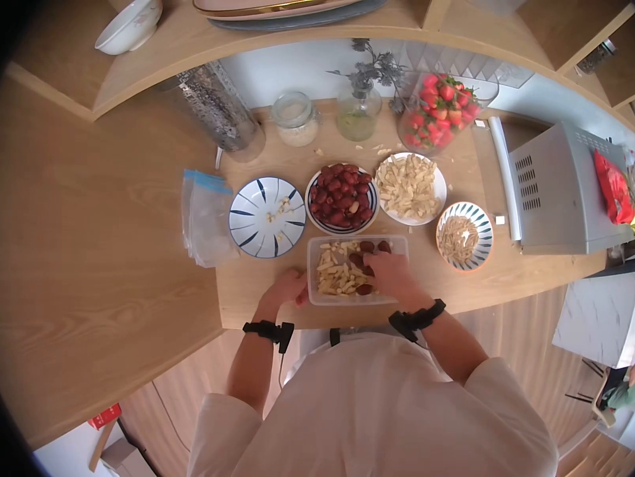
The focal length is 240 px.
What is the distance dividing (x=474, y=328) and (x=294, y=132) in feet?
5.36

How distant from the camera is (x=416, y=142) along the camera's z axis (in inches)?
21.91

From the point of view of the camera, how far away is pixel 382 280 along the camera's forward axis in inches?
18.49

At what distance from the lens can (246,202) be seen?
1.974 feet

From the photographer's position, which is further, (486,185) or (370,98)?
(486,185)

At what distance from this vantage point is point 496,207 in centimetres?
56.6

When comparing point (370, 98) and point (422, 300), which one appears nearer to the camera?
point (422, 300)

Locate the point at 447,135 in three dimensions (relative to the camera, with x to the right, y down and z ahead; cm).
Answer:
(30.1, -24.4, 47.7)

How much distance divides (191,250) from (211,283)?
152mm

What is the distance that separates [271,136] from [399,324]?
57.0 centimetres

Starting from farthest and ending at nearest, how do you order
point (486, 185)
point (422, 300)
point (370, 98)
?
point (486, 185), point (370, 98), point (422, 300)

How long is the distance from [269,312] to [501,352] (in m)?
1.77

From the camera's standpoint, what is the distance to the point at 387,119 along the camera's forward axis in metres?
0.59

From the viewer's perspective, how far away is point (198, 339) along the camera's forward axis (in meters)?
0.50

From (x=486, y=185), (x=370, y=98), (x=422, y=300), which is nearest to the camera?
(x=422, y=300)

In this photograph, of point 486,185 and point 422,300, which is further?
point 486,185

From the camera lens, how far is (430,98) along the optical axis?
0.38 m

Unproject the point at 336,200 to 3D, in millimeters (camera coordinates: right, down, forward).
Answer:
(45, -87, 562)

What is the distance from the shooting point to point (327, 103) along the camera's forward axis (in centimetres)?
56.7

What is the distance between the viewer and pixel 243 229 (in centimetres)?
61.4

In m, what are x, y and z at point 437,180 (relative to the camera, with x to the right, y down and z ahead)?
(0.312, -0.153, 0.570)

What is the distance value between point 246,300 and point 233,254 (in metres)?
0.12

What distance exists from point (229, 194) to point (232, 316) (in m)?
0.34
